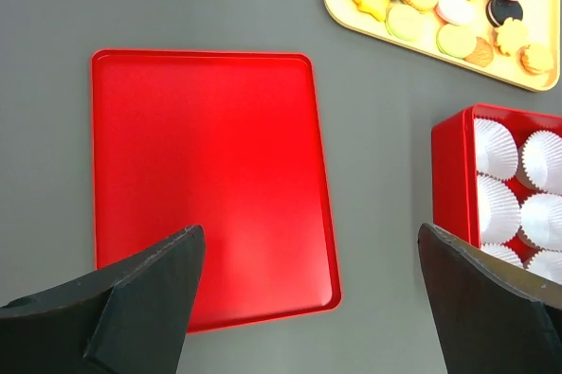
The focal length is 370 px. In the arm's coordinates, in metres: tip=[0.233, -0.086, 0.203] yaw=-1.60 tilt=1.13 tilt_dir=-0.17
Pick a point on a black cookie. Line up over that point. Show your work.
Black cookie: pixel (502, 9)
Spot straight below the gripper: (254, 256)
Offset right in the picture ≈ 0.286 m
Offset up in the picture ≈ 0.295 m
Picture right, in the arm's axes = (cos(yaw), sin(yaw)) = (cos(-1.60), sin(-1.60)) = (-0.029, -1.000)
Picture up, in the arm's axes = (-sin(yaw), cos(yaw)) = (1.000, -0.029)
Move = offset right × picture right + offset up × picture up = 0.286 × (-0.029, -1.000) + 0.295 × (1.000, -0.029) = (0.287, -0.295) m
Goal = tip + move = (0.233, -0.086) + (0.287, -0.295) = (0.520, -0.381) m
Length of the move = √(0.287² + (-0.295)²) = 0.412 m
Already lined up (within 0.02 m)? 0.412 ≥ 0.02, so no
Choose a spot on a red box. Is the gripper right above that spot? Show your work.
Red box: pixel (453, 154)
Spot straight below the gripper: (254, 256)
Offset right in the picture ≈ 0.186 m
Offset up in the picture ≈ 0.098 m
Picture right, in the arm's axes = (cos(yaw), sin(yaw)) = (cos(-1.60), sin(-1.60)) = (-0.029, -1.000)
Picture up, in the arm's axes = (-sin(yaw), cos(yaw)) = (1.000, -0.029)
Move = offset right × picture right + offset up × picture up = 0.186 × (-0.029, -1.000) + 0.098 × (1.000, -0.029) = (0.093, -0.189) m
Goal = tip + move = (0.233, -0.086) + (0.093, -0.189) = (0.326, -0.275) m
Length of the move = √(0.093² + (-0.189)²) = 0.211 m
Lined up (within 0.02 m)? 0.211 ≥ 0.02, so no
